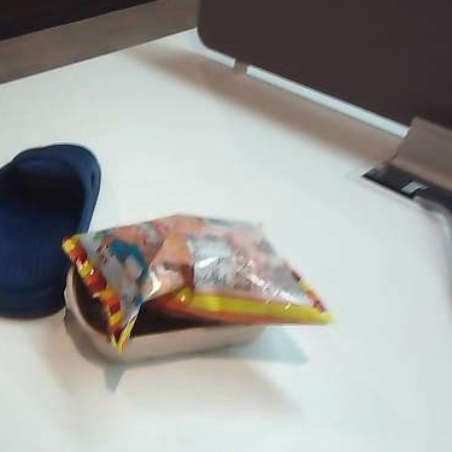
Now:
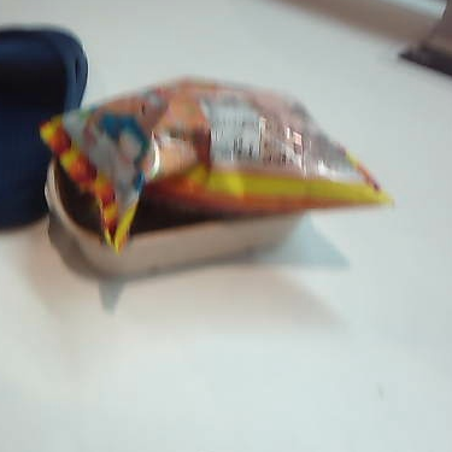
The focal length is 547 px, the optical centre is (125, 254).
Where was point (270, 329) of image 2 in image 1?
[238, 415]
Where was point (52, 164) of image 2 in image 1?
[71, 271]
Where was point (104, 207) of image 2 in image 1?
[111, 314]
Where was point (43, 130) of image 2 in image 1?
[65, 244]
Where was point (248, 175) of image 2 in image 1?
[223, 296]
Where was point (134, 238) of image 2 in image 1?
[134, 338]
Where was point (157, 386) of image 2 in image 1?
out of view
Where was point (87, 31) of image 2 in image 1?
[99, 139]
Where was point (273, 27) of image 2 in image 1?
[259, 141]
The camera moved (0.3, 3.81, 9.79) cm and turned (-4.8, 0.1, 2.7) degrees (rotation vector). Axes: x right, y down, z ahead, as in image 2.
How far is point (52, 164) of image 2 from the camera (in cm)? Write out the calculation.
Match in image 1: (71, 271)
Lens distortion: small
With the camera's turn undone = (71, 271) rotated by (4.8, -0.1, -2.7) degrees = (70, 228)
Disparity in y = 228 - 164 = 64 px
Pixels from centre = 228 - 254 = -26 px
Depth = (focal length * move down - pixels from centre * move ahead) / disparity = (547 * 3.81 - (-26) * 9.79) / 64 = (2084.07 - (-254.54)) / 64 = 2338.61 / 64 = 36.5 cm
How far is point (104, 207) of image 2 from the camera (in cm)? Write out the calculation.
Match in image 1: (111, 314)
Lens distortion: small
With the camera's turn undone = (111, 314) rotated by (4.8, -0.1, -2.7) degrees = (112, 269)
Disparity in y = 269 - 207 = 62 px
Pixels from centre = 269 - 254 = 15 px
Depth = (focal length * move down - pixels from centre * move ahead) / disparity = (547 * 3.81 - 15 * 9.79) / 62 = (2084.07 - 146.85) / 62 = 1937.22 / 62 = 31.2 cm
